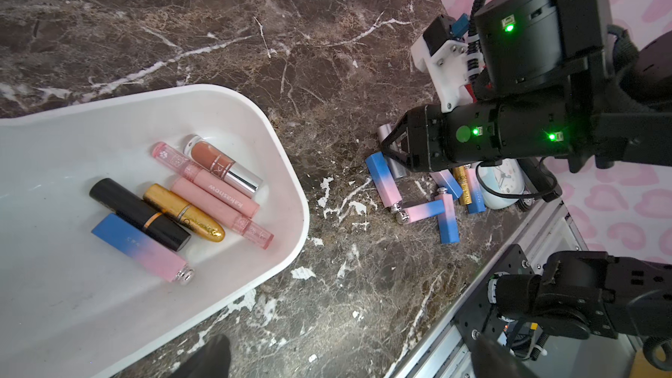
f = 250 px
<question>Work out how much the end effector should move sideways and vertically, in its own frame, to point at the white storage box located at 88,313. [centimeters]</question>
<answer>Left by 21.1 cm, then down by 7.7 cm</answer>
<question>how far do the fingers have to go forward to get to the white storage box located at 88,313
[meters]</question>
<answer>Approximately 0.080 m</answer>
